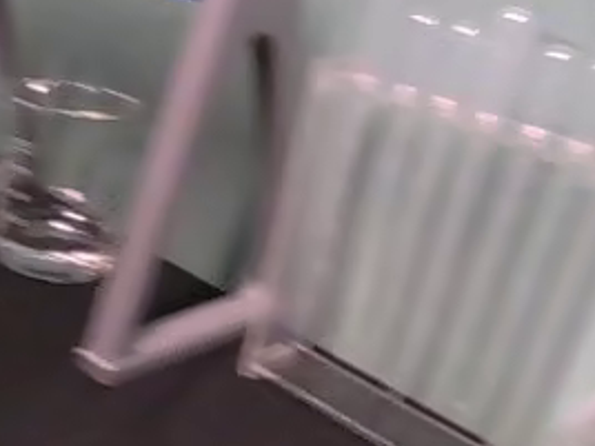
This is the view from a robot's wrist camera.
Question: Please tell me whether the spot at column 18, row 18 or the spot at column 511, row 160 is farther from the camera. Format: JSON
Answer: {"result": "spot at column 18, row 18"}

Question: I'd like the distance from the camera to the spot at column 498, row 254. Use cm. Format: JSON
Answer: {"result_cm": 47.8}

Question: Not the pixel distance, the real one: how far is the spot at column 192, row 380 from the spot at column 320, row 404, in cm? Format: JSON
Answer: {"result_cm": 7.4}

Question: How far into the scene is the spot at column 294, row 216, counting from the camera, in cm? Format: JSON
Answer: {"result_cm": 48.5}

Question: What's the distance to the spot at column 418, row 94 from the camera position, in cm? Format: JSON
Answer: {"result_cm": 44.5}

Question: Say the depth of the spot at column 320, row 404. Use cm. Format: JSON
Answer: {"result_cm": 49.2}

